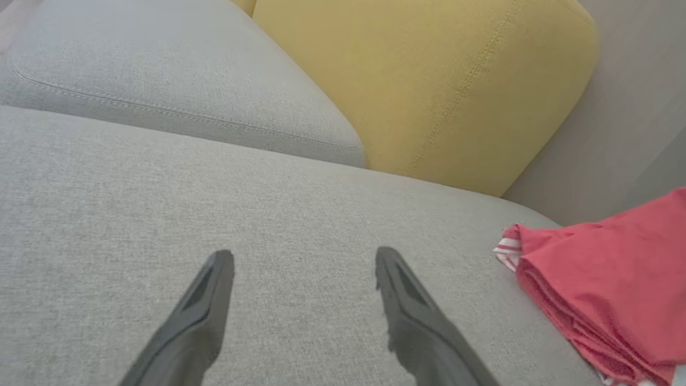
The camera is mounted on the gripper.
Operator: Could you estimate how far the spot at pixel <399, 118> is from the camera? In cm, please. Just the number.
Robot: 68.8
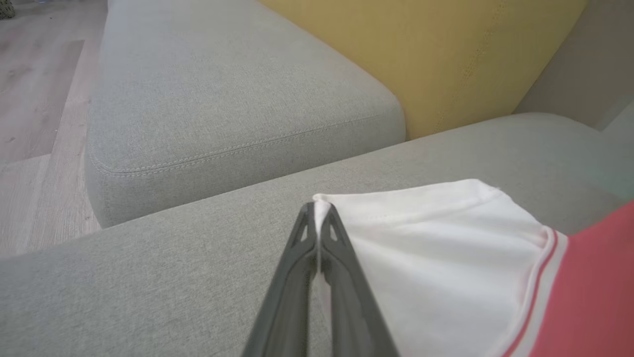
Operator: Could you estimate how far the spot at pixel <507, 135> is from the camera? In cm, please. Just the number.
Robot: 36.9
